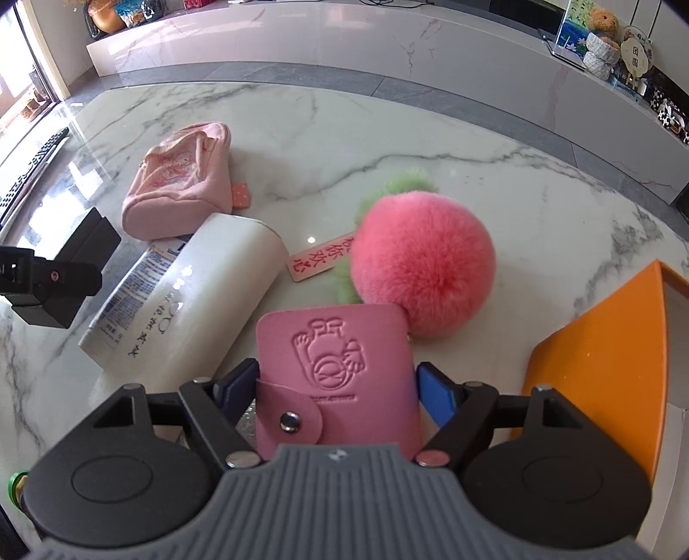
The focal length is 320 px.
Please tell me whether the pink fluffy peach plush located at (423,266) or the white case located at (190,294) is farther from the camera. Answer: I think the white case.
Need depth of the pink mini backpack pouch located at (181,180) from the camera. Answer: 213 millimeters, roughly.
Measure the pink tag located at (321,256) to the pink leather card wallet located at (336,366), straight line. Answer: About 110 millimeters apart.
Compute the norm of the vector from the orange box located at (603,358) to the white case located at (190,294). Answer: I get 212 millimeters.
